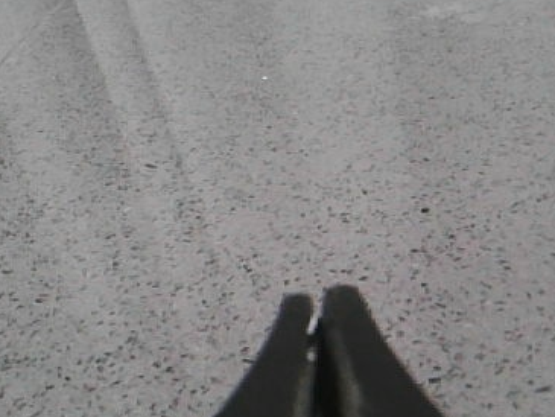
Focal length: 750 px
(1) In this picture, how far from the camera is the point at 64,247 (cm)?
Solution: 28.7
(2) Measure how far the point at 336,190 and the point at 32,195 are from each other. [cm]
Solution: 13.0
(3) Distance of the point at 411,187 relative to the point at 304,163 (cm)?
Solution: 5.0
